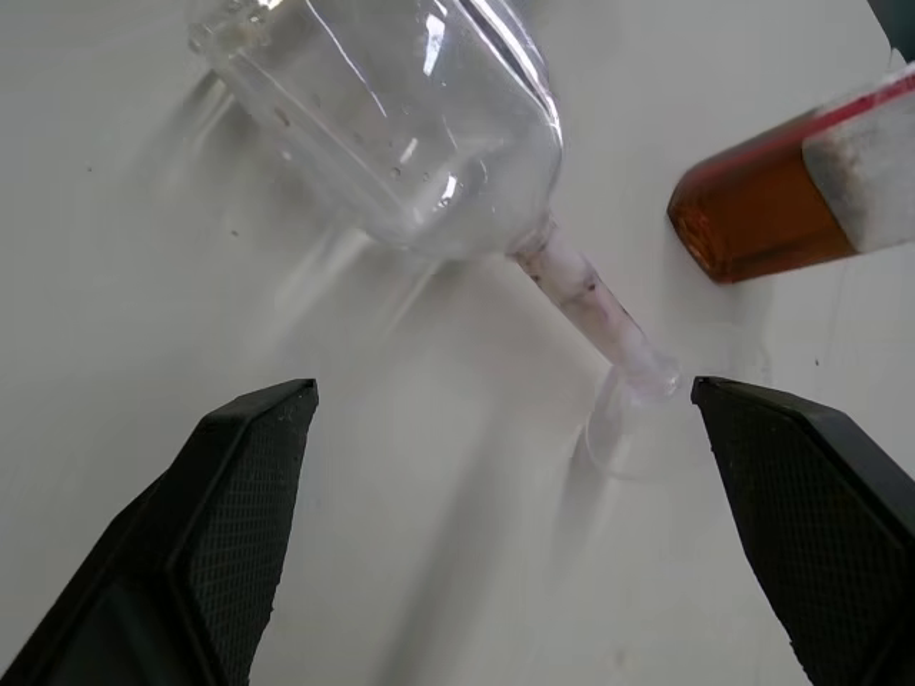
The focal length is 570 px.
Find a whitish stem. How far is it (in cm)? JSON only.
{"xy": [558, 267], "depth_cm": 17.4}
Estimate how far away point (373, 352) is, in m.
0.17
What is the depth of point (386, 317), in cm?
17.8
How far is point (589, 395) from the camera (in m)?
0.23
